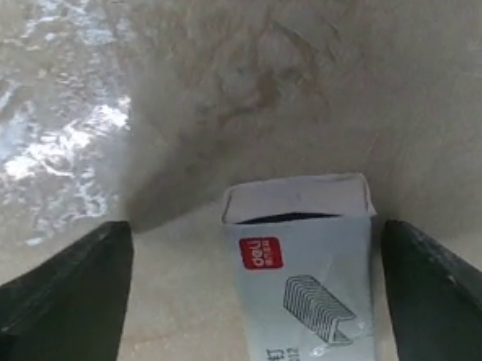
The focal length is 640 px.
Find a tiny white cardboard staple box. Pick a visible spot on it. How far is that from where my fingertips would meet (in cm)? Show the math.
Where the fingertips would meet: pixel (255, 236), depth ≈ 14.9 cm
Tiny white cardboard staple box: pixel (298, 230), depth ≈ 12.8 cm
Ahead = object depth − fingertip depth = 12.8 − 14.9 = -2.1 cm
Right of the fingertips ≈ 0.9 cm
Down from the fingertips ≈ -0.4 cm
Total distance = √(ahead² + right² + down²) = √((-2.1)² + 0.9² + (-0.4)²) = 2.3 cm
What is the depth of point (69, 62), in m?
0.133
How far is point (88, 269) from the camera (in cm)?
11.5
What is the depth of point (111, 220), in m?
0.154
